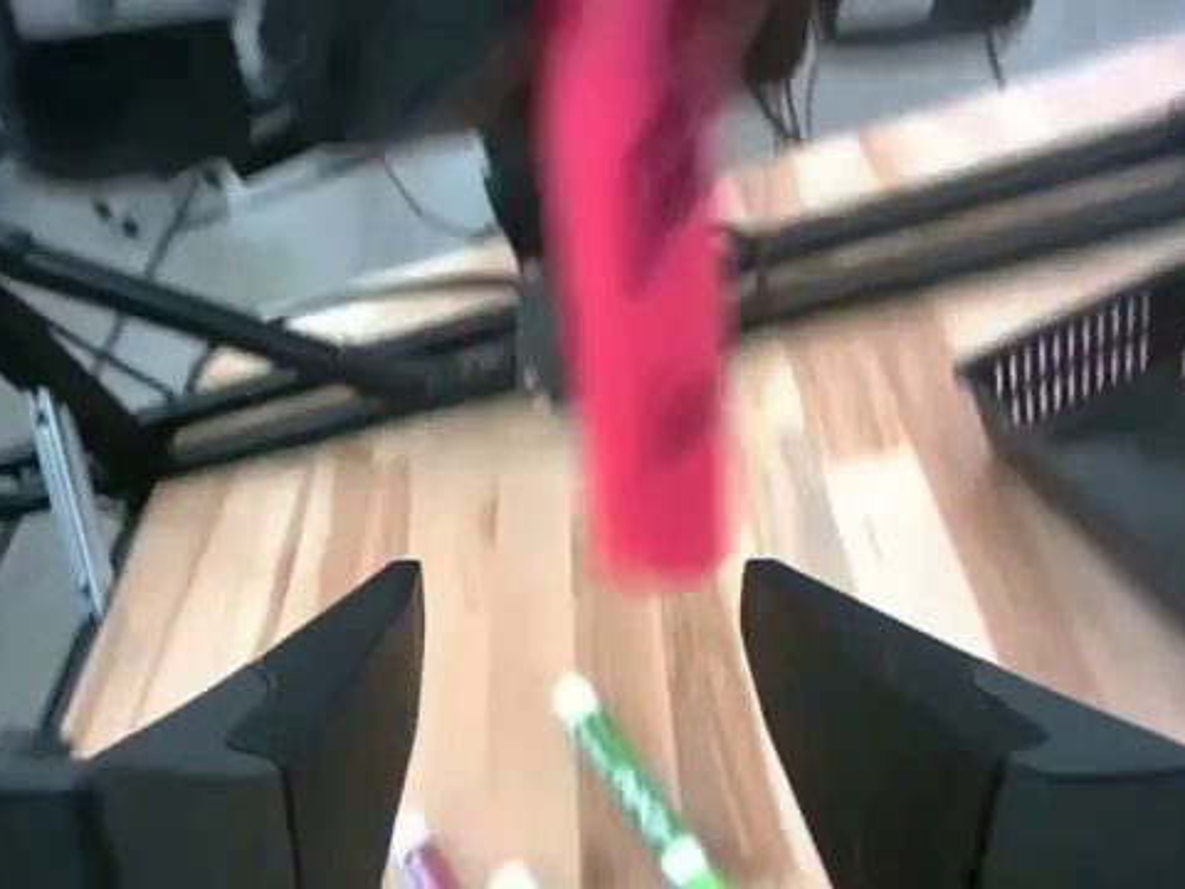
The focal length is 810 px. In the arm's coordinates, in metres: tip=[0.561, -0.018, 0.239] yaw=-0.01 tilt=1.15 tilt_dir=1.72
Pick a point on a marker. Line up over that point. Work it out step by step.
Marker: pixel (640, 371)
Going straight down, the gripper lands: below the image
Offset right in the image ≈ 0.014 m
Offset up in the image ≈ 0.008 m
Image right, in the arm's axes = (cos(yaw), sin(yaw)) = (cos(-0.01), sin(-0.01)) = (1.000, -0.010)
Image up, in the arm's axes = (-sin(yaw), cos(yaw)) = (0.010, 1.000)
Move = offset right * image right + offset up * image up = 0.014 * (1.000, -0.010) + 0.008 * (0.010, 1.000) = (0.014, 0.008) m
New position = tip + move = (0.561, -0.018) + (0.014, 0.008) = (0.575, -0.010) m
Length of the move = sqrt(0.014^2 + 0.008^2) = 0.016 m
Lined up before the move (within 0.02 m)? 0.016 < 0.02, so yes
